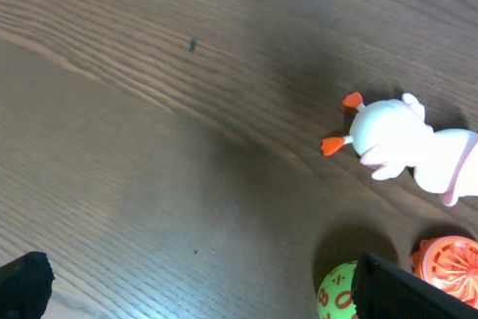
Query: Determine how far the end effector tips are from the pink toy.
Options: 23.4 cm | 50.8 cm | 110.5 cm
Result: 23.4 cm
